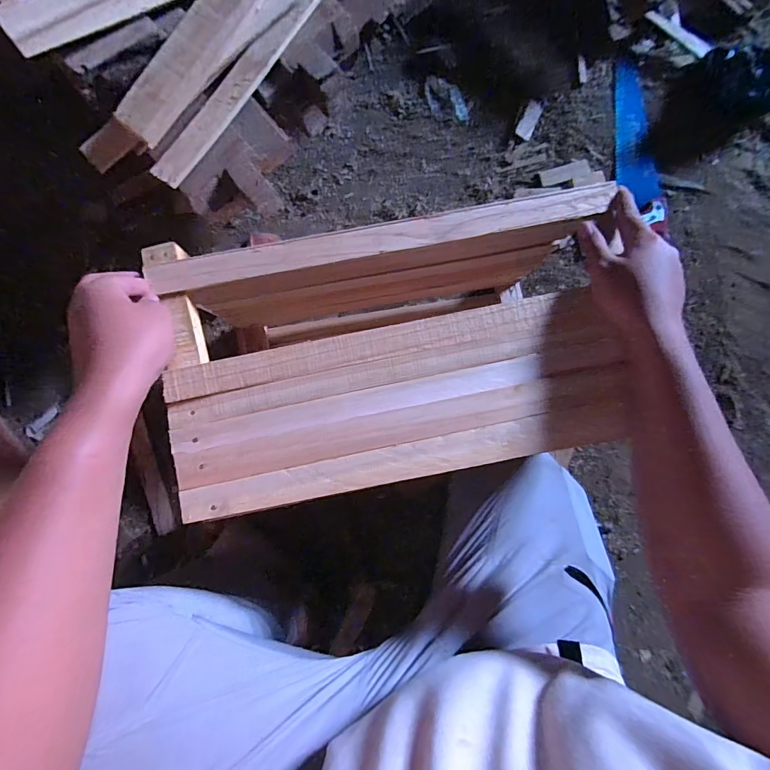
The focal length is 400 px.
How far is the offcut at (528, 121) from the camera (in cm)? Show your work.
Opposite edges: (538, 101), (520, 139)
Physical span ≈ 8.5 cm
Apparent span = √((538 − 520)² + (139 − 101)²) = 42 px
Depth = focal length × physical span / apparent span = 400 × 8.5 / 42 = 81.0 cm
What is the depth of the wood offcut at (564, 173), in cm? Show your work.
Opposite edges: (539, 182), (590, 165)
Physical span ≈ 10.6 cm
Apparent span = √((590 − 539)² + (182 − 165)²) = 54 px
Depth = focal length × physical span / apparent span = 400 × 10.6 / 54 = 78.5 cm
